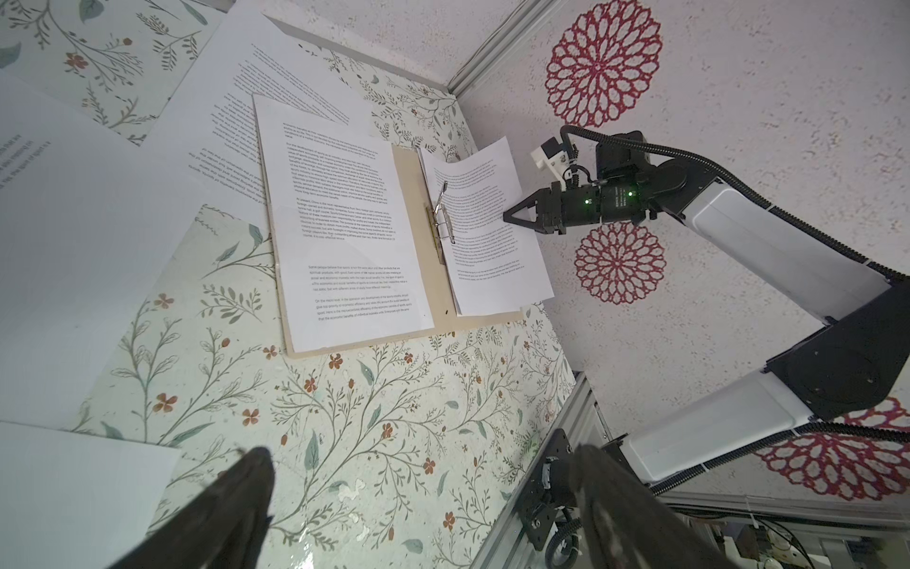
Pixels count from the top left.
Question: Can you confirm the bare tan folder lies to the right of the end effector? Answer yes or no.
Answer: Yes.

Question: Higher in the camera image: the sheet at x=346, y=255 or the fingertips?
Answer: In the camera image, the sheet at x=346, y=255 appears higher than the fingertips.

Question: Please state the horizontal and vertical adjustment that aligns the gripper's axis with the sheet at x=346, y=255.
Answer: Shift 9.9 centimetres left and 6.5 centimetres down.

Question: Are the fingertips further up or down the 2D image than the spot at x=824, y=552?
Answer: The fingertips are further up in the 2D image.

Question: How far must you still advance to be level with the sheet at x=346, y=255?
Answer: Roughly 31.2 centimetres ahead of the tips.

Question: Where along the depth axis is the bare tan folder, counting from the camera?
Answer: That's 49.4 centimetres.

